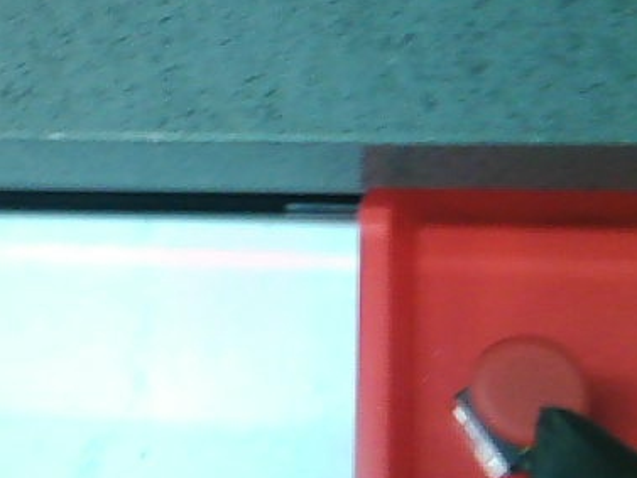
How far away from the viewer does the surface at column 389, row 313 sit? Close to 14 inches.
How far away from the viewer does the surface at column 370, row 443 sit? Close to 13 inches.
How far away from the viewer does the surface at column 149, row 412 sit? Close to 15 inches.
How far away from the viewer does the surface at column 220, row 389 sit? Close to 15 inches.
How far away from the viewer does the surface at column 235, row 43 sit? Close to 13 inches.
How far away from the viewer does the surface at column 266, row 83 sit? Close to 12 inches.
